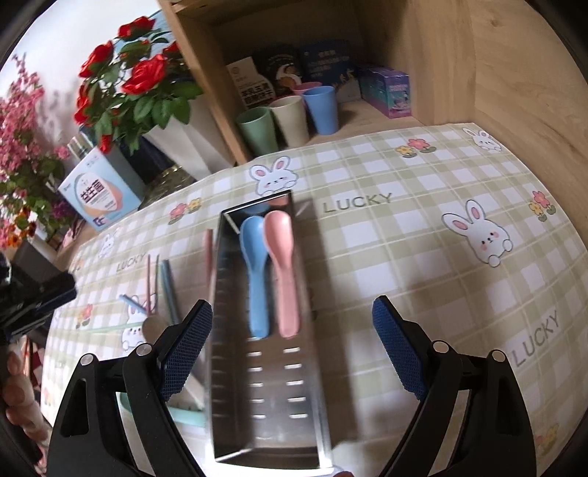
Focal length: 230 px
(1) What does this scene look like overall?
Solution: A table with a checked cloth printed with white rabbits holds a long dark tray with spoons in it, and more utensils lie to its left. Cups and boxes sit on a wooden shelf behind, with red and pink flowers at the upper left. Black gripper fingers reach in from the bottom of the view.
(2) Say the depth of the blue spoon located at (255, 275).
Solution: approx. 9.5 inches
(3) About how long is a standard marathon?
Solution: About 42 kilometres
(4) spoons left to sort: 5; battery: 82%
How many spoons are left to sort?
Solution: 5 spoons
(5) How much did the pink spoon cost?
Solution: The photo doesn't show what the pink spoon cost.
